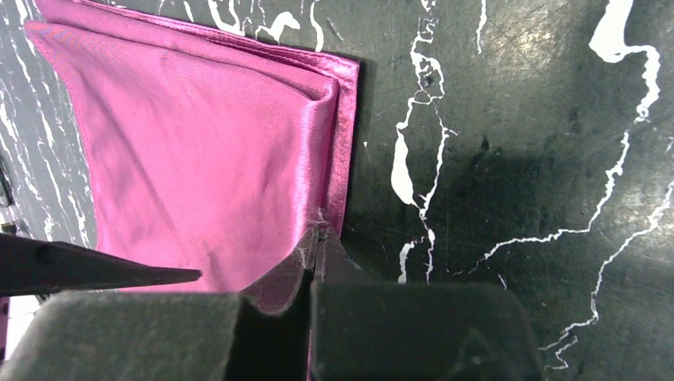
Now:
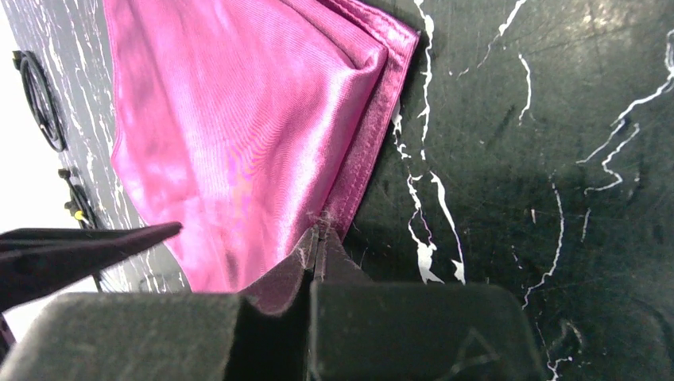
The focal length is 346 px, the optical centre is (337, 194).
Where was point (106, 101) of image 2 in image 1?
[81, 183]
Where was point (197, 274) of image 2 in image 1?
hidden
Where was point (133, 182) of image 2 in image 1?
hidden
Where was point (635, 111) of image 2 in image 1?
[572, 330]
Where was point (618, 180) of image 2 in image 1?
[563, 366]
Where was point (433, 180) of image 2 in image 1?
hidden
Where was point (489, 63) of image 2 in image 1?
[475, 273]
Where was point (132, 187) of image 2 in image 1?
hidden
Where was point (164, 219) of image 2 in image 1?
hidden
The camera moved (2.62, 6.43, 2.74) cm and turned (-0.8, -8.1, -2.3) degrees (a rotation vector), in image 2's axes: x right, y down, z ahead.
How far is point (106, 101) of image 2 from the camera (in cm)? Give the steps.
Match in image 1: (81, 183)
Lens distortion: small
Corrected for the turn = (81, 183) rotated by (0.8, 8.1, 2.3) degrees = (150, 171)
Parallax in y = 171 - 101 = 70 px
Pixels from centre = 171 - 194 = -23 px
Depth = (focal length * move down - pixels from centre * move ahead) / parallax = (346 * 6.43 - (-23) * 2.74) / 70 = (2224.78 - (-63.02)) / 70 = 2287.8 / 70 = 32.7 cm
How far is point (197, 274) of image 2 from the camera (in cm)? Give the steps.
Match in image 1: hidden, so can't triangulate
Estimated depth ≈ 28.3 cm
